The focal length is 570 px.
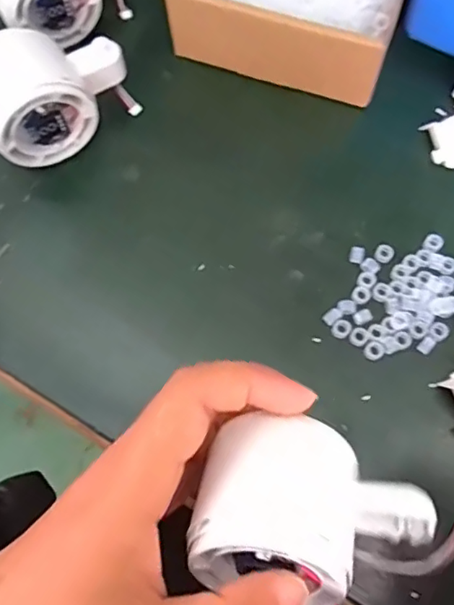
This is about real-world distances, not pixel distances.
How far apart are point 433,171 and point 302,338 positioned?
12.9 cm

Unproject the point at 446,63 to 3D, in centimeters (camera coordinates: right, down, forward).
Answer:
(14.3, -15.6, 35.7)

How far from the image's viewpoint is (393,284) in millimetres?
305

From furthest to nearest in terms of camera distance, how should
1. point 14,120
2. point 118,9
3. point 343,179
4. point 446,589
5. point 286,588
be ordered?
1. point 118,9
2. point 343,179
3. point 14,120
4. point 446,589
5. point 286,588

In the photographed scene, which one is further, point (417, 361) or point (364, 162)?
point (364, 162)

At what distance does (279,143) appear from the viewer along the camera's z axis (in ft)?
1.121

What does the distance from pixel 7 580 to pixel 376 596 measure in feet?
0.524

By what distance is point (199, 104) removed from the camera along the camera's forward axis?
0.354 meters

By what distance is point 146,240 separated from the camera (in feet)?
1.055

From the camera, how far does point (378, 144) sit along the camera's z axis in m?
0.337

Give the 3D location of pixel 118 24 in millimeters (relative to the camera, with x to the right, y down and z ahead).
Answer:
(-72, -184, 371)

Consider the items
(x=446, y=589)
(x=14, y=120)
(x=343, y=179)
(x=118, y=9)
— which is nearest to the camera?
(x=446, y=589)

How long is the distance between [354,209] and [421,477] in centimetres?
14.7

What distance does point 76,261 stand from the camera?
0.318 metres

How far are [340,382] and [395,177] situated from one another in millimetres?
127

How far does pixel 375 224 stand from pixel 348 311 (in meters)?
0.057

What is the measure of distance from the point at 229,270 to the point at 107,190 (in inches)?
3.43

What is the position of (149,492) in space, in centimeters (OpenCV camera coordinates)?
(-2.5, 6.2, 19.1)

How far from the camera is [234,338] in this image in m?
0.304

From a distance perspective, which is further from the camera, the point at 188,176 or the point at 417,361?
the point at 188,176

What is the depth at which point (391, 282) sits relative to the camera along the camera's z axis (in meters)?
0.306

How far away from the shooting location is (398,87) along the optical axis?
1.150 feet

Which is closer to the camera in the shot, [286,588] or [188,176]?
[286,588]
